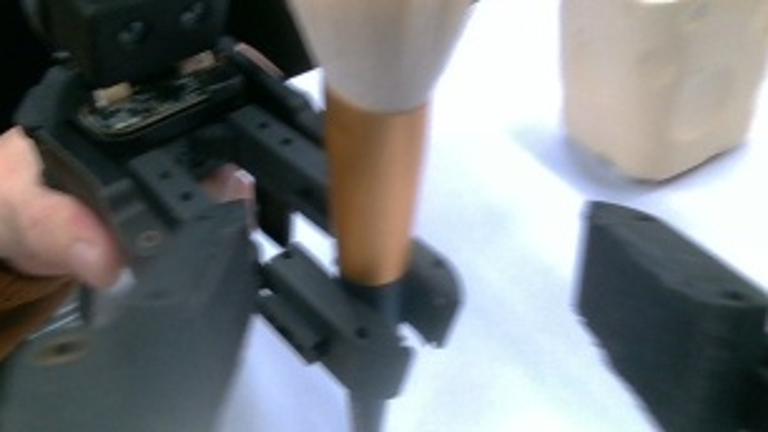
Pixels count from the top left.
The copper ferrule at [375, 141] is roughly 2 cm across.
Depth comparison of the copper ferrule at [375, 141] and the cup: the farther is the cup.
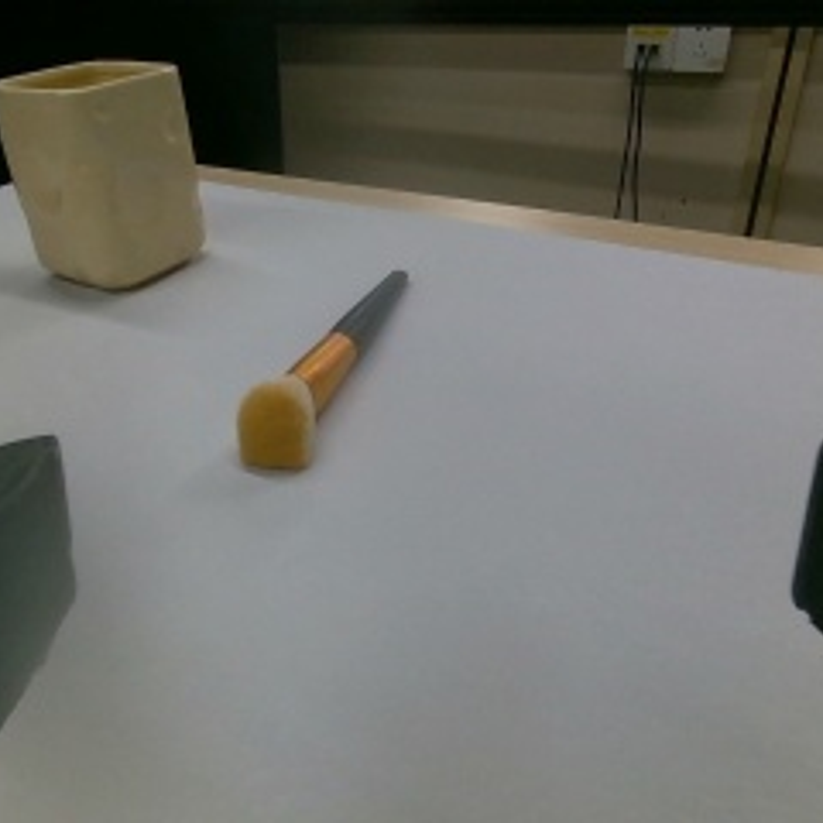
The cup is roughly 10 cm across.
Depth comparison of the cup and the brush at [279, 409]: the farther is the cup.
